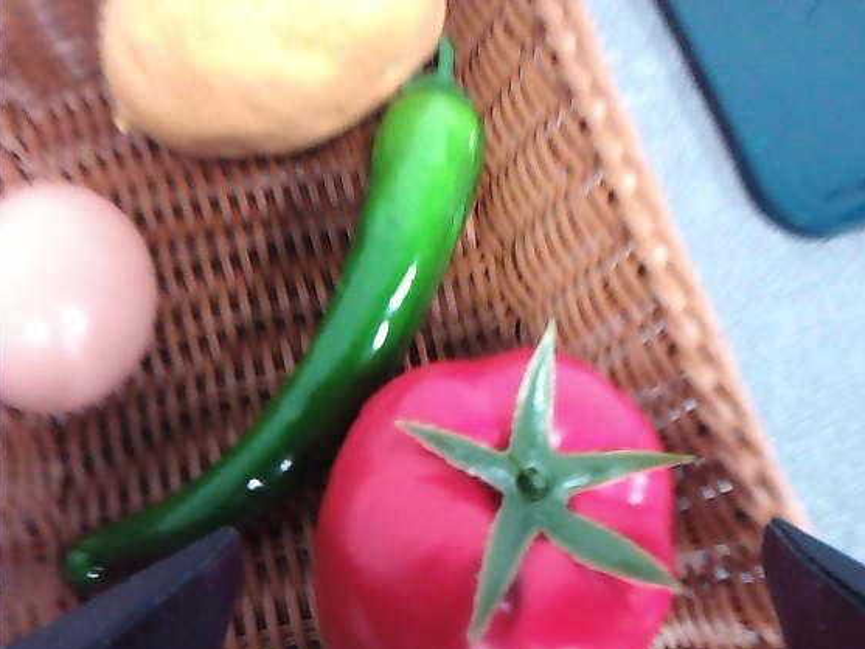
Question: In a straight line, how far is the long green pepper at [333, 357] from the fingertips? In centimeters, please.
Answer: 7.8 centimetres

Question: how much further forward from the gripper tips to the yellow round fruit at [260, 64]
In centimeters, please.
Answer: 8.2 centimetres

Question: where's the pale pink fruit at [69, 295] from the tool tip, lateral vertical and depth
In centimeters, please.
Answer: Left: 10.3 centimetres / up: 3.0 centimetres / forward: 5.6 centimetres

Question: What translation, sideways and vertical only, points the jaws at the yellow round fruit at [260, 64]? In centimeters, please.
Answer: Left: 6.0 centimetres / up: 8.1 centimetres

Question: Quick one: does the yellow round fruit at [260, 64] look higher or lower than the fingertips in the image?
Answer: Higher

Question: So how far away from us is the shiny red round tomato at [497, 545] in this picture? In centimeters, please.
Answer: 12.6 centimetres

